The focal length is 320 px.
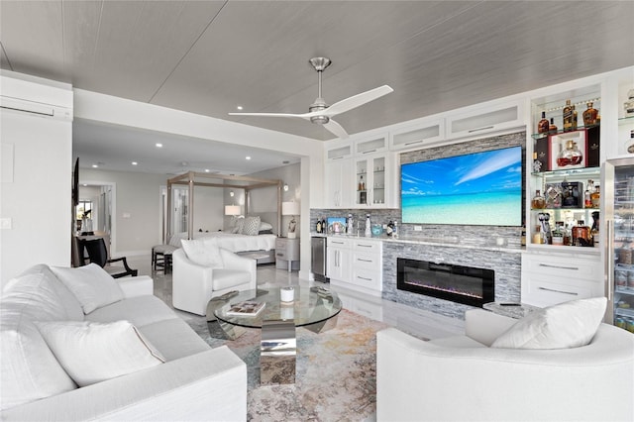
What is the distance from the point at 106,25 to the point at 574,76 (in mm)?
4072

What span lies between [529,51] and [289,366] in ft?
10.1

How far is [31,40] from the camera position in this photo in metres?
2.50

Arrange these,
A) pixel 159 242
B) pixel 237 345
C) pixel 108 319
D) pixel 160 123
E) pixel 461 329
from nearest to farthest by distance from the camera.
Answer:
1. pixel 108 319
2. pixel 237 345
3. pixel 461 329
4. pixel 160 123
5. pixel 159 242

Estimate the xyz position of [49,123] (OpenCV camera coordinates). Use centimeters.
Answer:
(-261, -85, 309)

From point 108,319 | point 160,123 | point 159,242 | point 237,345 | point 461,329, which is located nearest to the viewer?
point 108,319

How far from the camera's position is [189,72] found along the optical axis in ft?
10.1

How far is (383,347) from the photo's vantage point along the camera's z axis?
157 cm

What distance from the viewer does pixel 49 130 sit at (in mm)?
3088

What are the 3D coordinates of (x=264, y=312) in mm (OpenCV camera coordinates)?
(-421, 807, 2521)

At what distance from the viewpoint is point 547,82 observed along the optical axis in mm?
3197

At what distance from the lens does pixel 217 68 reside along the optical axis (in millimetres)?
2982

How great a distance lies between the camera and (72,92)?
10.7ft

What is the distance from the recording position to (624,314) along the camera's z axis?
264 centimetres

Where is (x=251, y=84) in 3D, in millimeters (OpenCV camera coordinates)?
(-695, -1333, 3348)

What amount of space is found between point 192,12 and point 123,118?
2.23 meters

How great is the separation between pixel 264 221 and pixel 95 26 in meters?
6.86

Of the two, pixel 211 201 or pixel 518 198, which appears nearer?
pixel 518 198

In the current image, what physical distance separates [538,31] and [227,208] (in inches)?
349

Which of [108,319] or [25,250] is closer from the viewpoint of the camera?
[108,319]

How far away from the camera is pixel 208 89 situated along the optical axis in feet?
11.4

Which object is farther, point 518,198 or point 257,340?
point 518,198

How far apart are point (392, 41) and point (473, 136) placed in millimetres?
2036
